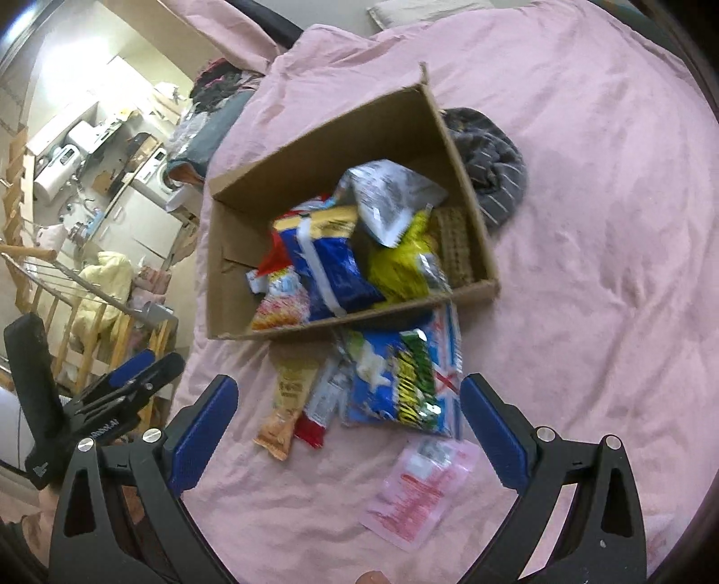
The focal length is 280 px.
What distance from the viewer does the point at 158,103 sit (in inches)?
71.65

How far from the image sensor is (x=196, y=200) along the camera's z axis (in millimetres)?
841

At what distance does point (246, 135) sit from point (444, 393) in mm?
643

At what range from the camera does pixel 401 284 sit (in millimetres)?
232

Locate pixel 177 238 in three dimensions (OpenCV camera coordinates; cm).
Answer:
(-169.3, -58.6, 233.2)

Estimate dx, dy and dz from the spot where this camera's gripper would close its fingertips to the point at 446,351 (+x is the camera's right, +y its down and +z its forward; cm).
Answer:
(6.9, 0.2, 5.7)

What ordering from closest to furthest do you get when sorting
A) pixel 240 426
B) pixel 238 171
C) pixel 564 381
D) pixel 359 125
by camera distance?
pixel 564 381
pixel 359 125
pixel 240 426
pixel 238 171

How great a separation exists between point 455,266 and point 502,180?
0.11m

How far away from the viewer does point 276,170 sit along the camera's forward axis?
279mm

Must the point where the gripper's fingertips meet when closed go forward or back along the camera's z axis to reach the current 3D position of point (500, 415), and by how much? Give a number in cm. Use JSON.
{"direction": "back", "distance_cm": 5.4}

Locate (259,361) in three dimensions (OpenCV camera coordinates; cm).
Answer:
(-11.1, 8.1, 33.1)

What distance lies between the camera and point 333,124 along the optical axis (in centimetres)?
22.3

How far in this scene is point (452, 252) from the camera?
0.24 metres

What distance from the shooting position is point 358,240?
240 mm

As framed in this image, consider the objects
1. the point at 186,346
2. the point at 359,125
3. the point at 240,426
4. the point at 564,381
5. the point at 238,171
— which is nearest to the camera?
the point at 564,381

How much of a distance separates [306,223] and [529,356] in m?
0.22

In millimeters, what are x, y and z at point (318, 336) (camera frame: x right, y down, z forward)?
(-32, 43, 301)

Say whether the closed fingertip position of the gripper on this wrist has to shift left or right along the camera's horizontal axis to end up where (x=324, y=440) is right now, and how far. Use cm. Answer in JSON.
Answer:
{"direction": "left", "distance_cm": 2.4}

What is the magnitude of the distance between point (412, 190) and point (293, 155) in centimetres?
12.9

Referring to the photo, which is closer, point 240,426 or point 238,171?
point 240,426

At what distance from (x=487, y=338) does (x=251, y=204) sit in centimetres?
31.6

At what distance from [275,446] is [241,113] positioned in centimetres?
74.0

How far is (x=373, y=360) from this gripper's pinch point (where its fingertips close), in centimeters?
6.9

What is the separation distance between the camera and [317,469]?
0.749ft

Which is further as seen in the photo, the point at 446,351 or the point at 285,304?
the point at 285,304

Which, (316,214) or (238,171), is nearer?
(316,214)

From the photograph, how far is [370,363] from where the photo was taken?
0.20m
